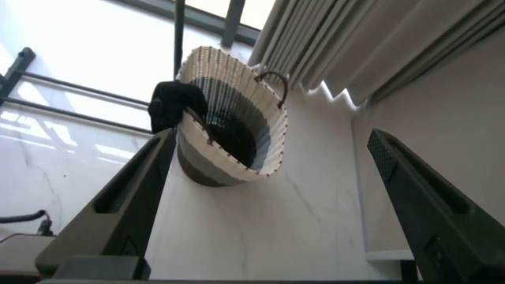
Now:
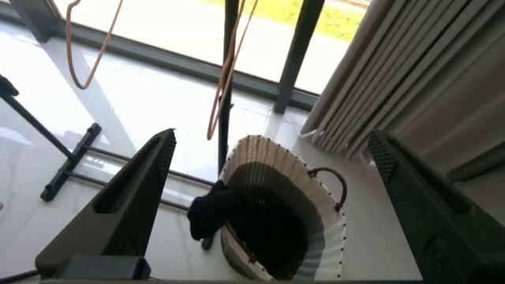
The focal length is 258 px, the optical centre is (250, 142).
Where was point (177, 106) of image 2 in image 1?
[122, 34]
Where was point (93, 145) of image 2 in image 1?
[28, 70]
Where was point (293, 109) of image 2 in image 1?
[239, 44]
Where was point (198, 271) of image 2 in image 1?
hidden
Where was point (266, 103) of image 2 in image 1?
[214, 38]
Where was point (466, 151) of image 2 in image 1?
[381, 73]
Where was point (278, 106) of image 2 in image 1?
[225, 40]
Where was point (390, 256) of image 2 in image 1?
[326, 166]
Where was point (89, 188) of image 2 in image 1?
[29, 114]
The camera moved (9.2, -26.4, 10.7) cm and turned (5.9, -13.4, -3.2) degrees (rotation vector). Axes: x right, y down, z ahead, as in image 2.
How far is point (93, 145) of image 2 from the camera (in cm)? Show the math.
Same point in image 1: (28, 70)
Lens distortion: too large to triangulate
Depth ~ 130.7 cm
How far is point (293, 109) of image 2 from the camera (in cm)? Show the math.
Same point in image 1: (239, 44)
Lens distortion: small
Without the rotation = (239, 44) rotated by (-5.9, 13.4, 3.2) degrees = (304, 73)
Disparity in y = 73 - 109 = -36 px
Pixels from centre = 73 - 142 = -69 px
Depth = (focal length * move down - pixels from centre * move ahead) / disparity = (258 * (-26.4) - (-69) * 10.7) / (-36) = (-6811.2 - (-738.3)) / (-36) = -6072.9 / (-36) = 168.7 cm
